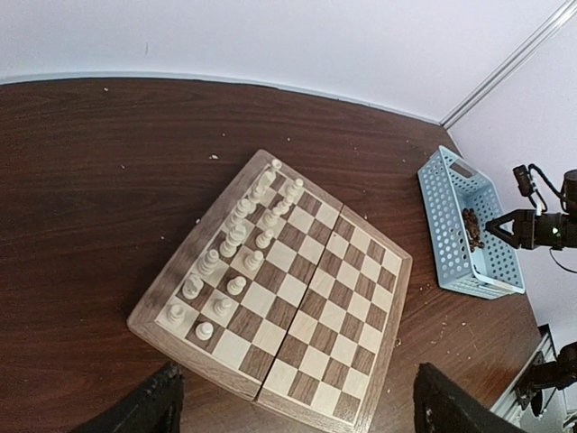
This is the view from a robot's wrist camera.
Operator: Going 40 centimeters along the direction the fingers point: short of the board at <301, 346> still?
a) Yes
b) No
Robot: b
Operator: How far would the fingers have to move in a straight line to touch the blue basket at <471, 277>?
a) 65.7 centimeters
b) 97.7 centimeters
c) 44.1 centimeters
d) 29.6 centimeters
Robot: c
